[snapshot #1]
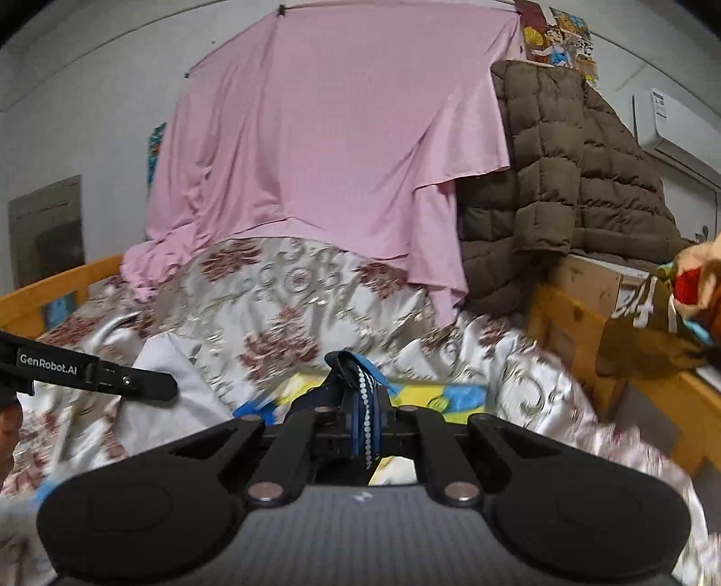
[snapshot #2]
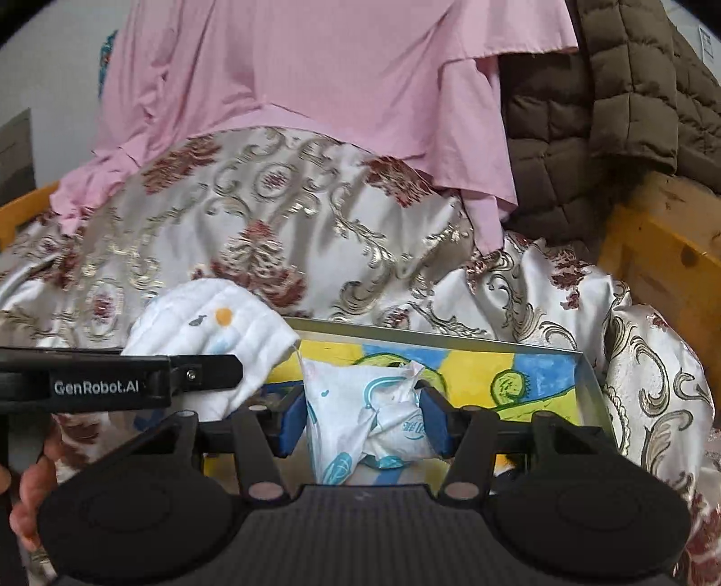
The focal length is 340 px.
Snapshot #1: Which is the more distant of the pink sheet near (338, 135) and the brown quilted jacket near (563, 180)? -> pink sheet
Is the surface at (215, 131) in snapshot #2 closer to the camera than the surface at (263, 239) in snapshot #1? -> yes
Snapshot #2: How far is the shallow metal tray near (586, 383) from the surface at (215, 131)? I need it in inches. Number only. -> 26.9
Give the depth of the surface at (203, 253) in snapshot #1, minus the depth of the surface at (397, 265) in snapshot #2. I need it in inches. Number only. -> 16.3
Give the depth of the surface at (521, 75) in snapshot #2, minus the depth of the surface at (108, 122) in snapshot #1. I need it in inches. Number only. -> -23.2
